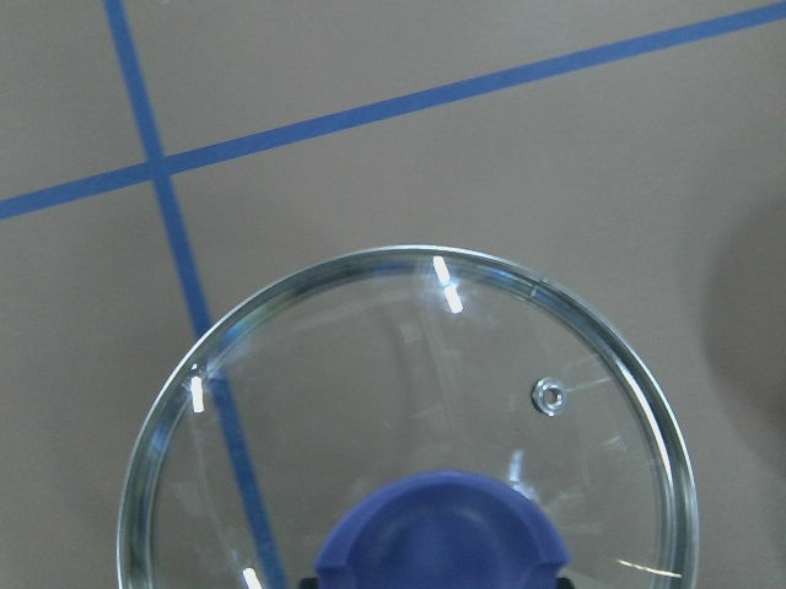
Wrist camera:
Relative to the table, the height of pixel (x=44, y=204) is 0.0 centimetres.
